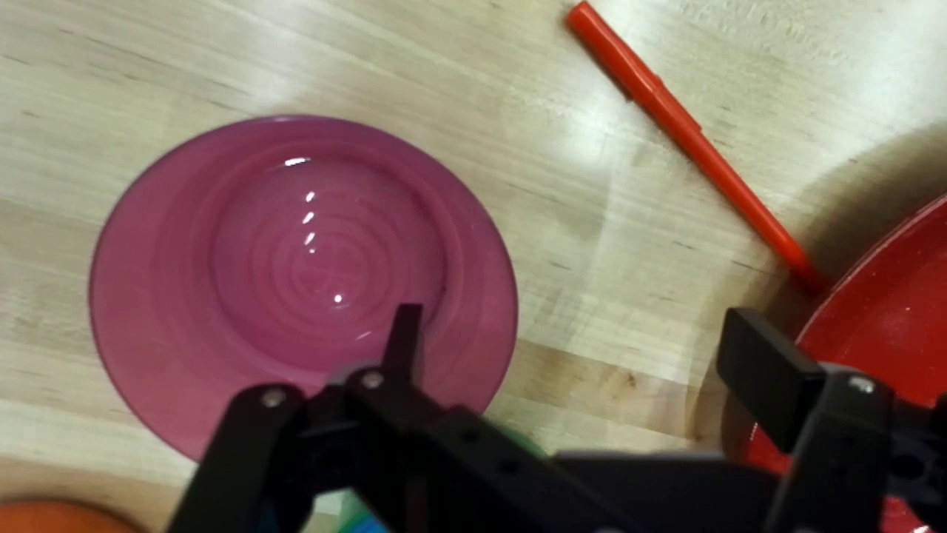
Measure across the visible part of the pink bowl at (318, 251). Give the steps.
Physical size ≈ 14.7 cm
Opposite edges: (89, 313), (503, 242)
Size in the image = √((503 - 89)² + (313 - 242)²) = 420 px
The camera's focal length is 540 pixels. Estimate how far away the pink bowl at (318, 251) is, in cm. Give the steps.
Distance = focal length · physical size / size in the image = 540 · 14.7 / 420 = 18.9 cm
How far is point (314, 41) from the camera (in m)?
0.174
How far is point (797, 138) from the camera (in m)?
0.203
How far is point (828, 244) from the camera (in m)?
0.220
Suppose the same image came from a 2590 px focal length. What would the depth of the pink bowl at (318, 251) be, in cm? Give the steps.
Distance = focal length · physical size / size in the image = 2590 · 14.7 / 420 = 90.7 cm
